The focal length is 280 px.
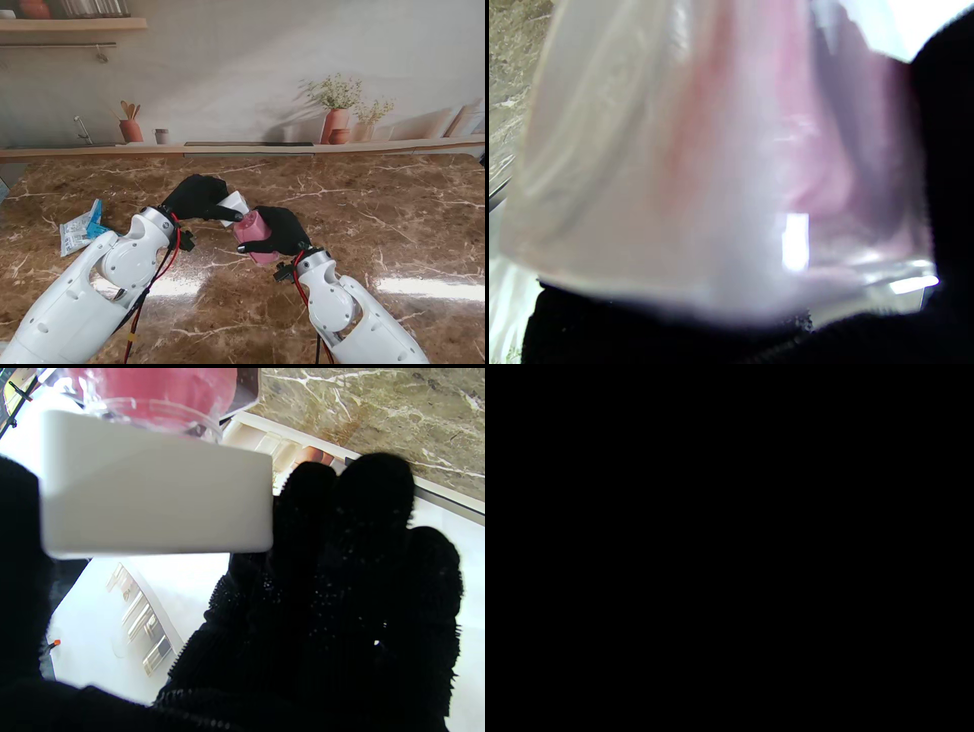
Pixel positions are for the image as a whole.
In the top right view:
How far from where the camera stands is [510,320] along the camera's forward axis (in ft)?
1.44

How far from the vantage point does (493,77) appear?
0.21 m

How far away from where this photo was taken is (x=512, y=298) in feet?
1.46

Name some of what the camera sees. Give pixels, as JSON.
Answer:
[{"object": "bottle", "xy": [715, 167]}]

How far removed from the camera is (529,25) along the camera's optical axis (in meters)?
0.20

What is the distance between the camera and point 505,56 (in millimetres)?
206

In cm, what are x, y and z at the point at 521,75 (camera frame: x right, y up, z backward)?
(-19.4, 9.8, -24.3)

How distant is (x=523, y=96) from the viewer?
27.3 cm

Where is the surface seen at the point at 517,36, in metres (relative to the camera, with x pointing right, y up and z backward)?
(-0.165, 0.112, -0.201)

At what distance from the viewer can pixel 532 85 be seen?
0.27 meters

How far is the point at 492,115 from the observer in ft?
0.82
